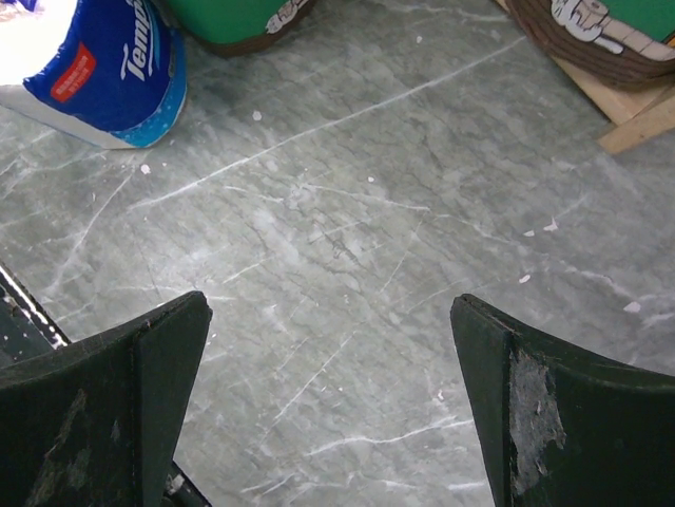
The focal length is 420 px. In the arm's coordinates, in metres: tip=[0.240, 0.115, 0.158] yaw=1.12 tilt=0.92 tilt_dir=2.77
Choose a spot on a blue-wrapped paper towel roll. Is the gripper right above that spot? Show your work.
Blue-wrapped paper towel roll: at (92, 68)
Going straight down, the gripper lands at: (360, 282)
Error right in the image ≈ -0.141 m
Error up in the image ≈ 0.117 m
Image right, in the arm's axes = (cos(yaw), sin(yaw)) = (cos(1.12), sin(1.12)) = (0.436, 0.900)
Image up, in the arm's axes = (-sin(yaw), cos(yaw)) = (-0.900, 0.436)
Move = error right · image right + error up · image up = -0.141 · (0.436, 0.900) + 0.117 · (-0.900, 0.436) = (-0.167, -0.076) m
Goal = tip + move = (0.240, 0.115) + (-0.167, -0.076) = (0.073, 0.039) m
Length of the move = √((-0.167)² + (-0.076)²) = 0.183 m
Lined up (within 0.02 m)? 0.183 ≥ 0.02, so no
